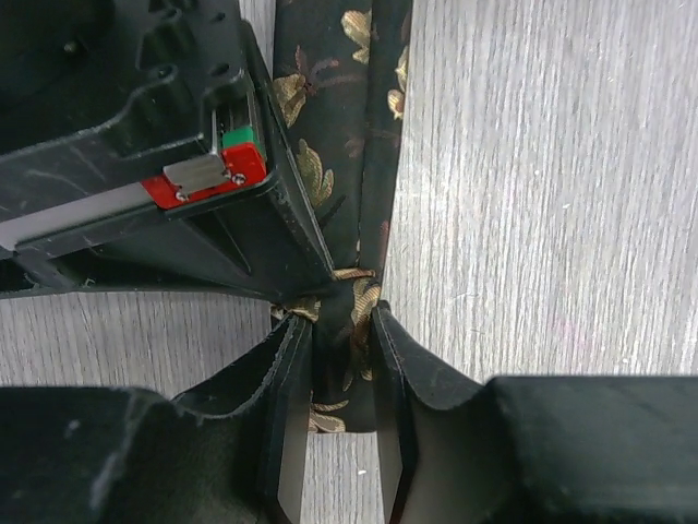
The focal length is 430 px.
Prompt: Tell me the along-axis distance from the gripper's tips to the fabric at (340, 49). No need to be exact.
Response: 6 cm

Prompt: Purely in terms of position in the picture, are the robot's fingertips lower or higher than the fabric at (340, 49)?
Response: lower

